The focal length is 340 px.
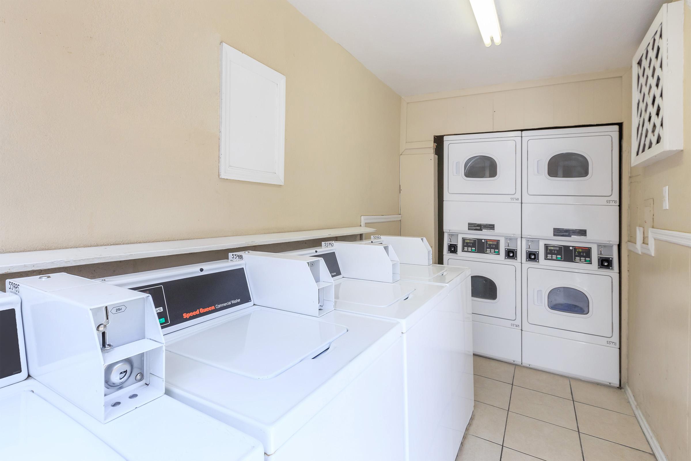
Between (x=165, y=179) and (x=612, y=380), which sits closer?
(x=165, y=179)

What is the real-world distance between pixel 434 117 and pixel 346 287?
2.44 metres

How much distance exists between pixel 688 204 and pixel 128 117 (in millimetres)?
2442

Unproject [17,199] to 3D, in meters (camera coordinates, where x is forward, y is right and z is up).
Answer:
(0.97, -0.94, 0.09)

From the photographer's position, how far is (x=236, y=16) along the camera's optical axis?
1.61m

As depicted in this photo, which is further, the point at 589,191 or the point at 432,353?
the point at 589,191

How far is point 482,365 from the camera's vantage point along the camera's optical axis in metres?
3.16

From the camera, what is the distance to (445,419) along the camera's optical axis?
1.69 metres

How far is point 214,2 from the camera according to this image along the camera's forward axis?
1492 millimetres

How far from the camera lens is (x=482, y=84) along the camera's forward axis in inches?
127

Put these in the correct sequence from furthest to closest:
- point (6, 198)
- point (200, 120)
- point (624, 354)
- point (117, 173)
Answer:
point (624, 354), point (200, 120), point (117, 173), point (6, 198)

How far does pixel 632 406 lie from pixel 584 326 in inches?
24.6

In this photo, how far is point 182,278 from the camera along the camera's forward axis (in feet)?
3.81

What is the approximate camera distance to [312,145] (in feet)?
7.20

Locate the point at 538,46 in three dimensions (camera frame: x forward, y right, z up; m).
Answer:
(2.48, 1.41, 1.34)

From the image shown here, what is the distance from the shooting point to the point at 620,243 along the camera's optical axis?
2.78 m

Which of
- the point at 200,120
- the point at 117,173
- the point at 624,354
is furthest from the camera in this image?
the point at 624,354

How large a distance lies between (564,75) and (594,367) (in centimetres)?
251

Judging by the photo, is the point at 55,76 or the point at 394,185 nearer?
the point at 55,76

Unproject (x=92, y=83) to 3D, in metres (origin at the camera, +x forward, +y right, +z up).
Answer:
(1.11, -0.83, 0.48)

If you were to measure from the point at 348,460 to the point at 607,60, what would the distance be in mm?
3358

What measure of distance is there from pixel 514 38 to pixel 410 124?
1326 mm

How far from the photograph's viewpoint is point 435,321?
156 centimetres
